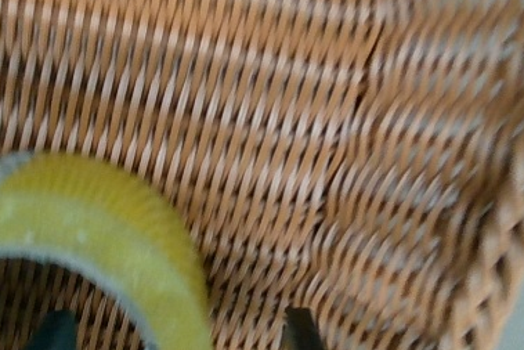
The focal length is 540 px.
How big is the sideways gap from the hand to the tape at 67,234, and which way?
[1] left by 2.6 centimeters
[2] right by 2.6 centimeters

[1]

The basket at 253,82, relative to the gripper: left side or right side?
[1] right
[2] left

[1]

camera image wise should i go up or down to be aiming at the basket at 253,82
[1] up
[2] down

[1]

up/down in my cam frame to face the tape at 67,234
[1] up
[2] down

[1]

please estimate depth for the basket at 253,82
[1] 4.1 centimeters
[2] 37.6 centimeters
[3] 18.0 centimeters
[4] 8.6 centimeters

[3]

